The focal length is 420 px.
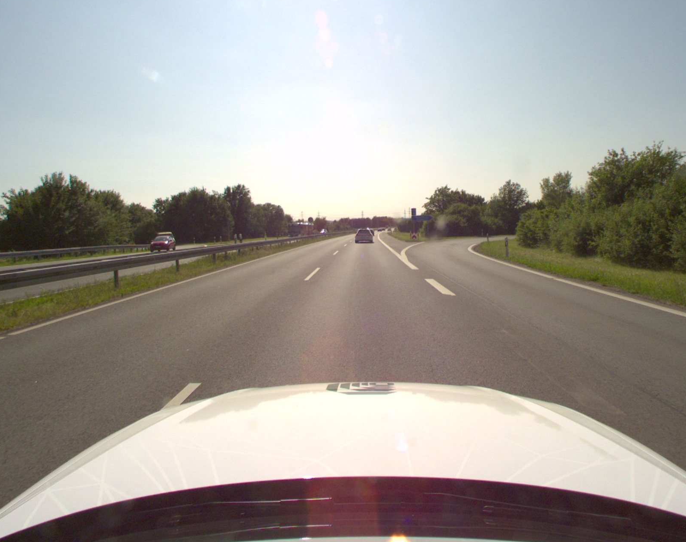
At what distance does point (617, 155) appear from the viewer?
2540cm

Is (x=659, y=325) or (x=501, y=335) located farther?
(x=659, y=325)

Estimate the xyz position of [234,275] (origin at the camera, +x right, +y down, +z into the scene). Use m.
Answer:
(-3.64, 0.10, 14.23)

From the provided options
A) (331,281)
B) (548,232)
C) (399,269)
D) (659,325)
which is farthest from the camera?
(548,232)

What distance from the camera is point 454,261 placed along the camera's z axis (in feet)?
61.4

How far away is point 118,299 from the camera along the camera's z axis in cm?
966

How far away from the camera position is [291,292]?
1024 cm

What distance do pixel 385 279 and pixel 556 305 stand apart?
17.1 feet

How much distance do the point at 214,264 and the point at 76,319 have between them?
1148 cm

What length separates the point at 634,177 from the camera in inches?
911

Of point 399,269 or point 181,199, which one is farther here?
point 181,199

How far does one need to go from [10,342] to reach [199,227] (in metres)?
74.5

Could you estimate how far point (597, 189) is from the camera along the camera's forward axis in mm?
24739

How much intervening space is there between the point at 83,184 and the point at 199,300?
37826 mm

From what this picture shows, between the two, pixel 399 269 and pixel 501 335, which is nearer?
pixel 501 335

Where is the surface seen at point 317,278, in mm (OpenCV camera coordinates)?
(-774, 203, 12767)

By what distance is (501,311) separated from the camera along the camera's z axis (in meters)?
7.50

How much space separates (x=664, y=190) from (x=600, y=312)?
1648 cm

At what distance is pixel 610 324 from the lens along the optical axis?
21.3 feet

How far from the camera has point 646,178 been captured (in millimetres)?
22778

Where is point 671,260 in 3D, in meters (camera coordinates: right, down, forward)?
(13.44, -0.45, 16.69)

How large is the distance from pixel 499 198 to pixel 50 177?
6709cm

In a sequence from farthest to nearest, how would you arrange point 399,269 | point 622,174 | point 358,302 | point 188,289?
point 622,174 → point 399,269 → point 188,289 → point 358,302
